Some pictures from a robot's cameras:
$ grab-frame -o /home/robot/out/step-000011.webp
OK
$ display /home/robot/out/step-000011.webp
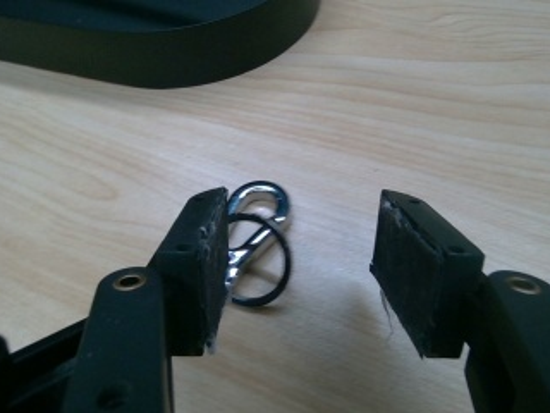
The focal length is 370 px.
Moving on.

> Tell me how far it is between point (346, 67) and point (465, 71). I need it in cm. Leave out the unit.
5.4
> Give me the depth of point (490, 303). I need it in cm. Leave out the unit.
6.5
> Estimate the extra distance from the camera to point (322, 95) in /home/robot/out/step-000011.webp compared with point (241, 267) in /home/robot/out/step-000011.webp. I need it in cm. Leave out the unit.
4.4
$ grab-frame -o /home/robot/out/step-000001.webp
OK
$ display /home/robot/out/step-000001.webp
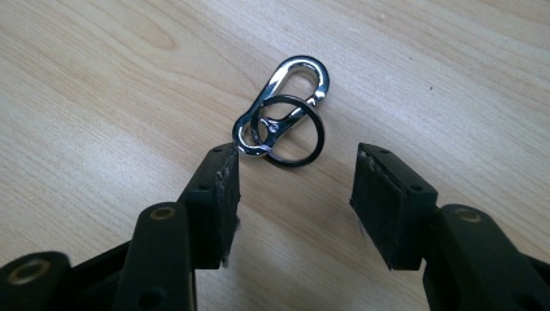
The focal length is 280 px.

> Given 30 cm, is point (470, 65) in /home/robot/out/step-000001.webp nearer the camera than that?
Yes
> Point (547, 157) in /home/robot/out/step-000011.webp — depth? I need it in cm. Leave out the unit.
14.3
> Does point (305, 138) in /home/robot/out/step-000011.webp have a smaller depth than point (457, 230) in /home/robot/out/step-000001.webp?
No
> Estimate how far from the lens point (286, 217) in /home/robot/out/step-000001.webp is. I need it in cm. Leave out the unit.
11.6
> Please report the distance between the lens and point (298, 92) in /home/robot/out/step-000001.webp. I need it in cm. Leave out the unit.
12.0
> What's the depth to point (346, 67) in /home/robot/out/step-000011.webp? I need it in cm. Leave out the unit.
17.6
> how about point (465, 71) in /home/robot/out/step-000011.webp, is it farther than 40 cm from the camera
No
